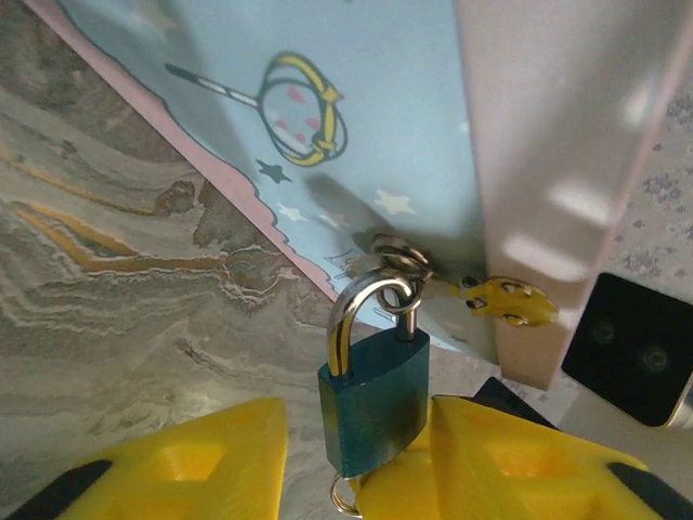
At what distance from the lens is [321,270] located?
126 millimetres

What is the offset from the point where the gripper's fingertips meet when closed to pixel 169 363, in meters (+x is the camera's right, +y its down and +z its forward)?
(-0.041, -0.012, 0.001)

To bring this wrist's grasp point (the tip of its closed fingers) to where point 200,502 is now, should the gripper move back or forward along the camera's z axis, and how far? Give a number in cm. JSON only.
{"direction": "back", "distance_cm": 3.8}

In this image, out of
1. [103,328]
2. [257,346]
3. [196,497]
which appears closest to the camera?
[196,497]

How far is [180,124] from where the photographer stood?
78mm

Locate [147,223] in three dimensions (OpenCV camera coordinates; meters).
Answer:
(-0.038, -0.007, 0.081)

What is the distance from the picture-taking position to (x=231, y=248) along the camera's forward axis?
10.3cm

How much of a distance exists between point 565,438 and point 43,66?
3.91 inches

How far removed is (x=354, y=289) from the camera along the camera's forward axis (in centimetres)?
7.7

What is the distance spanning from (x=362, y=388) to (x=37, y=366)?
0.055 metres

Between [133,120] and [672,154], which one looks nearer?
[133,120]

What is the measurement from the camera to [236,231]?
0.103 meters

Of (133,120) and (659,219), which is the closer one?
(133,120)

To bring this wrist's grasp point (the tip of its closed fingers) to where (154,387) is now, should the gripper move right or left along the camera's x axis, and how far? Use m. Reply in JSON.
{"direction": "left", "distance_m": 0.043}

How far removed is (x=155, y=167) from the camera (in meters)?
0.080

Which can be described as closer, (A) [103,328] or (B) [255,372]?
(A) [103,328]

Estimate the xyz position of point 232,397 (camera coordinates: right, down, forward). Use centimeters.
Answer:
(-3.1, 3.8, 11.8)

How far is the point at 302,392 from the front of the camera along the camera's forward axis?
153 mm

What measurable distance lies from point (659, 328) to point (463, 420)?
0.280ft

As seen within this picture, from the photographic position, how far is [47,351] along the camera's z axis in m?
0.071

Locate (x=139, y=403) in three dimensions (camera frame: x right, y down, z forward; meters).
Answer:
(-0.044, 0.031, 0.090)

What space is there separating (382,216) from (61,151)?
0.176ft

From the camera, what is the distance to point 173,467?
72mm

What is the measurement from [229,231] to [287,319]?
0.137 feet

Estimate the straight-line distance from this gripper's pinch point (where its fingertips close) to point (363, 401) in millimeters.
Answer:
18

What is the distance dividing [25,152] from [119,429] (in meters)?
0.057

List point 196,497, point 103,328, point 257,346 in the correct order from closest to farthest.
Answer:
point 196,497
point 103,328
point 257,346
